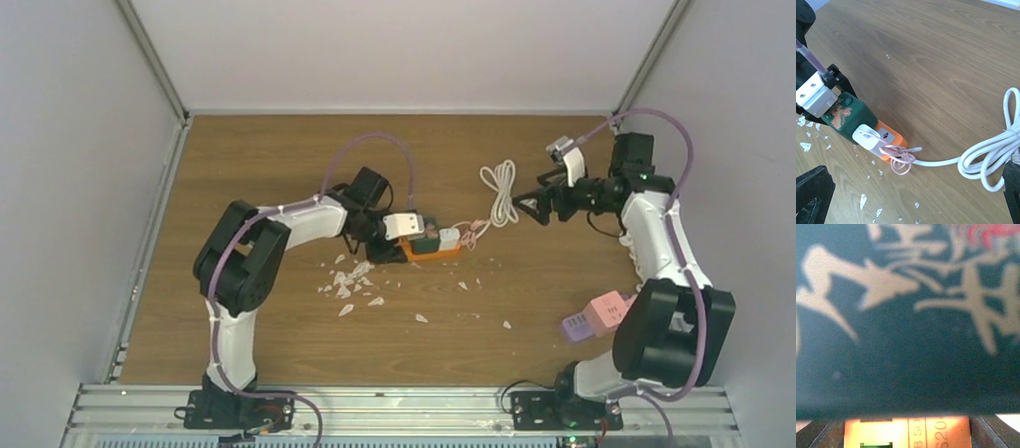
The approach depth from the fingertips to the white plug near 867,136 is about 15 cm.
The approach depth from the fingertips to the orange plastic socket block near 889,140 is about 17 cm.
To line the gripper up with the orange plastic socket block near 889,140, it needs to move 4 cm to the left.
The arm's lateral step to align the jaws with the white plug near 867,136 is 7 cm to the left.
